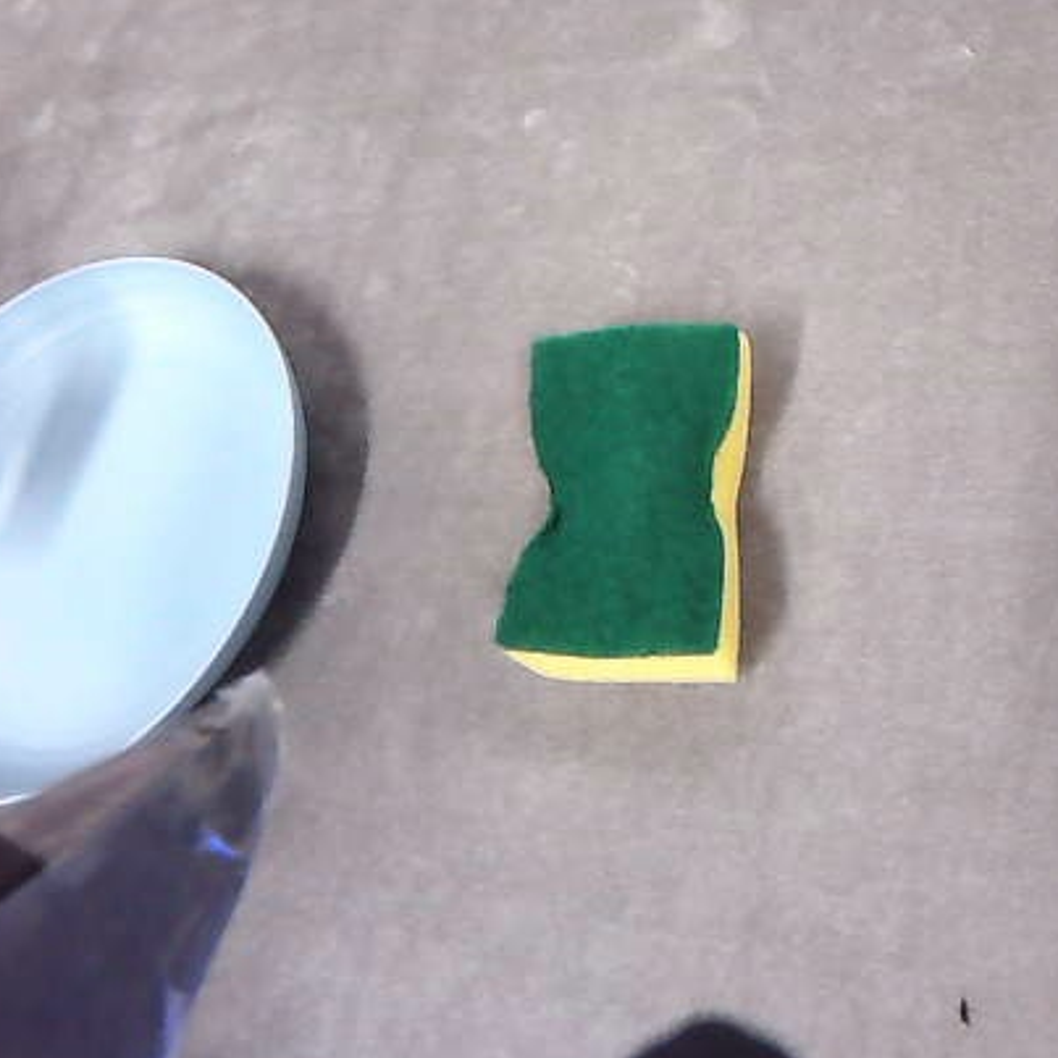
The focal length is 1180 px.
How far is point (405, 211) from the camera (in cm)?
44.7
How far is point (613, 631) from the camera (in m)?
0.322
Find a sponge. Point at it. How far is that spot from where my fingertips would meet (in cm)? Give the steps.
Where the fingertips would meet: pixel (691, 718), depth ≈ 13.4 cm
Sponge: pixel (628, 502), depth ≈ 33.3 cm
Ahead = object depth − fingertip depth = 33.3 − 13.4 = 19.9 cm
Right of the fingertips ≈ -1.8 cm
Down from the fingertips ≈ -2.2 cm
Straight-line distance = √(ahead² + right² + down²) = √(19.9² + (-1.8)² + (-2.2)²) = 20.1 cm
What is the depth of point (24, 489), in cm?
45.1
